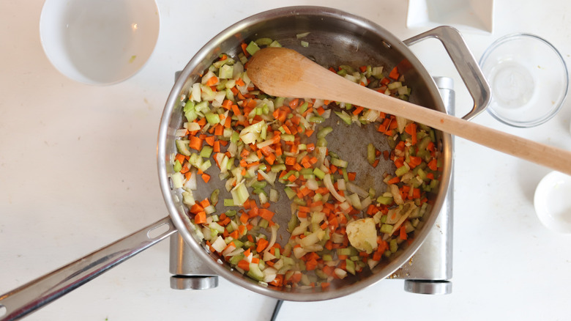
### What's the distance from my viewpoint to the bowl rim @ x=564, y=69?
[1] 698 mm
[2] 403 mm
1

### What's the distance from my viewpoint to the clear glass bowl @ x=525, y=79?
[1] 713 mm
[2] 80 mm
[3] 344 mm
[4] 166 mm
1

### What's the distance from my viewpoint to pixel x=258, y=178?
[1] 2120 mm
[2] 1182 mm
[3] 3801 mm
[4] 660 mm
4

